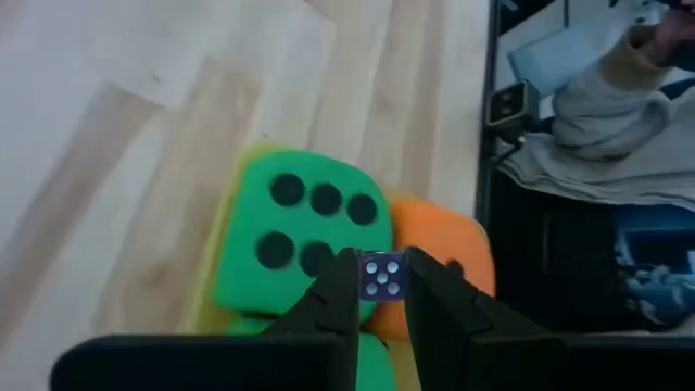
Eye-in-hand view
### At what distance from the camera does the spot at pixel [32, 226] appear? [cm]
17.6

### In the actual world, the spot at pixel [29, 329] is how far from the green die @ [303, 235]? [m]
0.141

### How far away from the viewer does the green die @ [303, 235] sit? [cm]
15.9

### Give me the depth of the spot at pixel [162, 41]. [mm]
227

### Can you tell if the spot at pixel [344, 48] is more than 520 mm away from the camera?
No

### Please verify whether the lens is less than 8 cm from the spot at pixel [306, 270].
No

